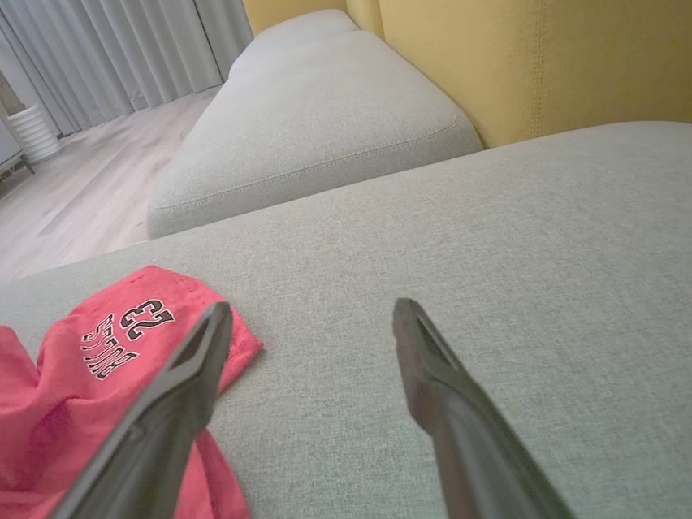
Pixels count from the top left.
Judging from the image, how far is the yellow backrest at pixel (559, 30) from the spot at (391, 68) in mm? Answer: about 441 millimetres
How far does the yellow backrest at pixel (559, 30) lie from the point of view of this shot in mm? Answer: about 477 millimetres
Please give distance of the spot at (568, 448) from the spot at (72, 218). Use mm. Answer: about 2024 millimetres
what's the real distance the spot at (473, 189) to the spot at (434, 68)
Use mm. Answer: about 585 millimetres
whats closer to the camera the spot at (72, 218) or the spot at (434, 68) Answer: the spot at (434, 68)
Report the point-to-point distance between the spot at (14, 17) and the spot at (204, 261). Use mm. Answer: about 4141 millimetres
